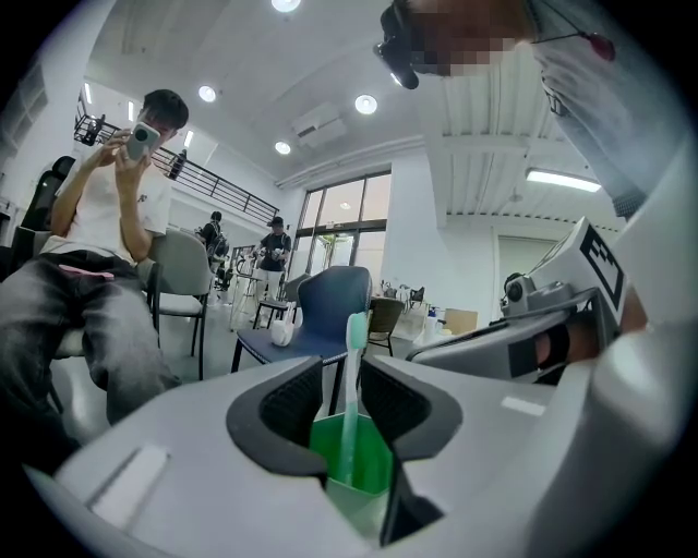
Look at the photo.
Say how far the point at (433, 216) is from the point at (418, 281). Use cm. 147.5 cm
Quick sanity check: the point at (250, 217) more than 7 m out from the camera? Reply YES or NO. NO
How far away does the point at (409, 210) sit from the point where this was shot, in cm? 348.6 cm
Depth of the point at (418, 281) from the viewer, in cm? 318.9 cm
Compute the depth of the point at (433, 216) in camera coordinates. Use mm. 3194 mm
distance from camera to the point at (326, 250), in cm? 500.8 cm
